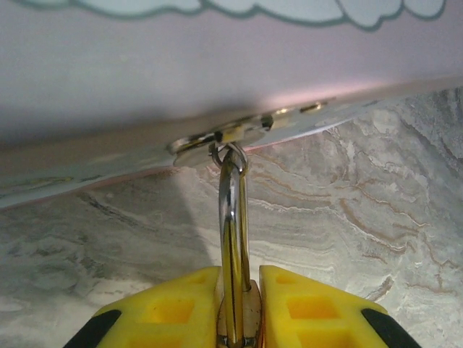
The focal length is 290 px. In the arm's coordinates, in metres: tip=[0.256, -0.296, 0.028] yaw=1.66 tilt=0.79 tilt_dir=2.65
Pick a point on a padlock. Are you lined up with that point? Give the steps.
Padlock: at (250, 313)
Where the gripper would land if it went straight down: (221, 276)
Error right in the picture: about -0.009 m, after correcting for the viewing angle (in raw pixels, the point is right of the landing spot)
Error up in the picture: about -0.003 m
Picture right, in the arm's axes = (cos(yaw), sin(yaw)) = (cos(1.66), sin(1.66)) = (-0.089, 0.996)
Picture up, in the arm's axes = (-sin(yaw), cos(yaw)) = (-0.996, -0.089)
Move = error right * picture right + error up * picture up = -0.009 * (-0.089, 0.996) + (-0.003) * (-0.996, -0.089) = (0.004, -0.009) m
Goal = tip + move = (0.256, -0.296) + (0.004, -0.009) = (0.260, -0.305) m
Distance to move = sqrt(0.004^2 + (-0.009)^2) = 0.010 m
Lined up (within 0.02 m)? 0.010 < 0.02, so yes
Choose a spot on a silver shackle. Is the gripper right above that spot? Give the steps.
Silver shackle: at (233, 217)
Where the gripper would land if it went straight down: (221, 276)
Error right in the picture: about -0.018 m, after correcting for the viewing angle (in raw pixels, the point is right of the landing spot)
Error up in the picture: about 0.020 m
Picture right, in the arm's axes = (cos(yaw), sin(yaw)) = (cos(1.66), sin(1.66)) = (-0.089, 0.996)
Picture up, in the arm's axes = (-sin(yaw), cos(yaw)) = (-0.996, -0.089)
Move = error right * picture right + error up * picture up = -0.018 * (-0.089, 0.996) + 0.020 * (-0.996, -0.089) = (-0.018, -0.020) m
Goal = tip + move = (0.256, -0.296) + (-0.018, -0.020) = (0.238, -0.316) m
Distance to move = sqrt((-0.018)^2 + (-0.020)^2) = 0.027 m
Lined up (within 0.02 m)? 0.027 >= 0.02, so no
